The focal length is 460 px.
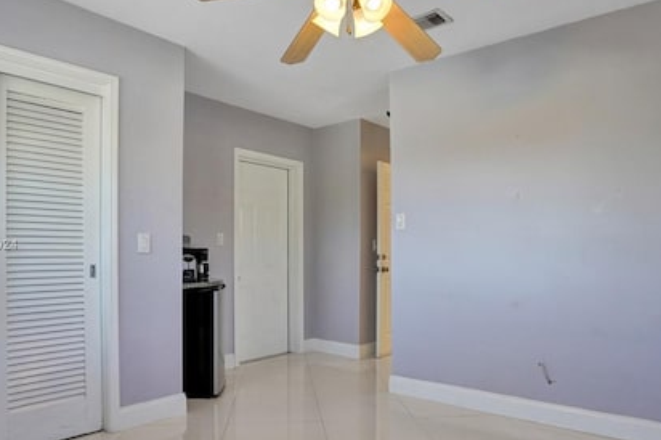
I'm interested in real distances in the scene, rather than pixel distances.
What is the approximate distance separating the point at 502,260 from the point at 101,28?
293 centimetres

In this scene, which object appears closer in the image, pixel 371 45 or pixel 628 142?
pixel 628 142

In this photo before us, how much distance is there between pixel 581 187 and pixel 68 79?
311 cm

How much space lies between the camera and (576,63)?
2938 millimetres

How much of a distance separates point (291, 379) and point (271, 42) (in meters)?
2.68

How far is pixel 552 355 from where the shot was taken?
9.56 feet

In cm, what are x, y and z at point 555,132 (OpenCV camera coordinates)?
(143, -54, 299)

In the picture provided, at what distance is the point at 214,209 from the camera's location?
438 cm

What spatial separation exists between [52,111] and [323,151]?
2966 mm

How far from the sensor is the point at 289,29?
9.72 feet

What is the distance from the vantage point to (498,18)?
113 inches

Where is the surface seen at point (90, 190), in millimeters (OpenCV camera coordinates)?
(-1447, -171, 2796)

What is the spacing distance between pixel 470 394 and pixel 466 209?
4.28ft

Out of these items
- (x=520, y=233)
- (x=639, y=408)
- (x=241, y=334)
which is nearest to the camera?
(x=639, y=408)

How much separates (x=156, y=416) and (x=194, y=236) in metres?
1.71

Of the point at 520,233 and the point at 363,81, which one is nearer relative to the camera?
the point at 520,233

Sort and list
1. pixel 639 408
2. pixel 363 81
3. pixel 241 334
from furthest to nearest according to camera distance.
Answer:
pixel 241 334 > pixel 363 81 > pixel 639 408

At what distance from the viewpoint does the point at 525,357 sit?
3015 millimetres

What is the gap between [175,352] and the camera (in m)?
3.08

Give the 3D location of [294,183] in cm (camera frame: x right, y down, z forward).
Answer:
(-40, -38, 515)

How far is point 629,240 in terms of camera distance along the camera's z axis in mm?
2698

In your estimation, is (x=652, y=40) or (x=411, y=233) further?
(x=411, y=233)

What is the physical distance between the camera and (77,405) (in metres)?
2.66
